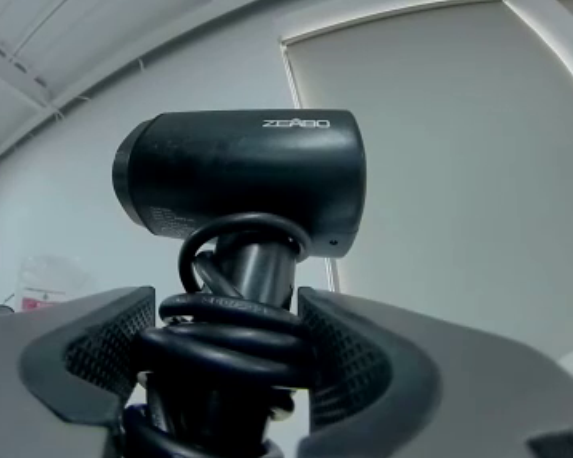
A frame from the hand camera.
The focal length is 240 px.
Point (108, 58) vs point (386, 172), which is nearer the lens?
Point (386, 172).
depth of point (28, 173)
About 158 centimeters.
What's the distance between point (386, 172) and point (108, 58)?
About 211 centimeters.
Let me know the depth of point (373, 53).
About 113 centimeters.
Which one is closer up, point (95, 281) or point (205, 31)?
Point (95, 281).
